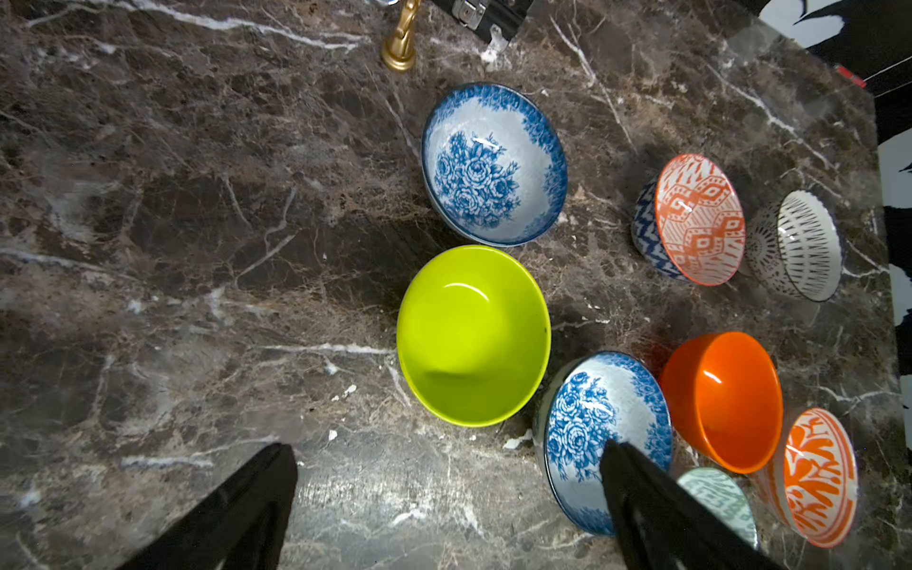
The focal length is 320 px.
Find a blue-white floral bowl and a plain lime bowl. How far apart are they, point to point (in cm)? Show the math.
Blue-white floral bowl: at (603, 400), depth ≈ 28.4 cm
Plain lime bowl: at (473, 327), depth ≈ 25.9 cm
Gap in the image plane ≈ 13.4 cm
Depth gap = 28.4 − 25.9 = 2.5 cm
Straight-line distance = √(gap in the image plane² + depth gap²) = √(13.4² + 2.5²) = 13.6 cm
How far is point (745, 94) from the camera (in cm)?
43.7
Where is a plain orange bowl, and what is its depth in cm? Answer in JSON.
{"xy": [720, 381], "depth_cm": 32.0}
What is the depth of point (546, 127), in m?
0.253
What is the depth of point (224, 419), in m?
0.207
